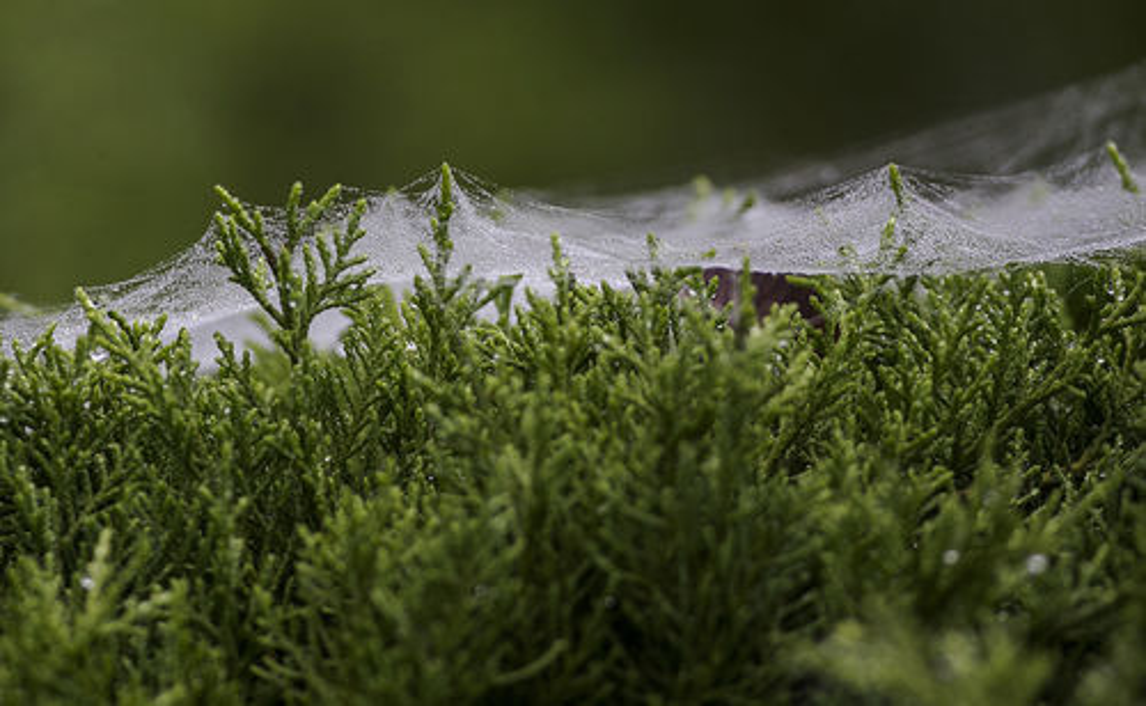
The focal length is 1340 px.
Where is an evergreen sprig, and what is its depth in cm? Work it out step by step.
Position in the image: (283, 267)
Opposite edges: (216, 189), (349, 306)
Size in pixels = √((349 − 216)² + (306 − 189)²) = 177 px
Physical size ≈ 4.0 cm
Depth = focal length × physical size ÷ size in pixels = 1340 × 4.0 ÷ 177 = 30.3 cm
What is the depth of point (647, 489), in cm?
23.4
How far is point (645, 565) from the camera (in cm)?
23.4
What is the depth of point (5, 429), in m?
0.279
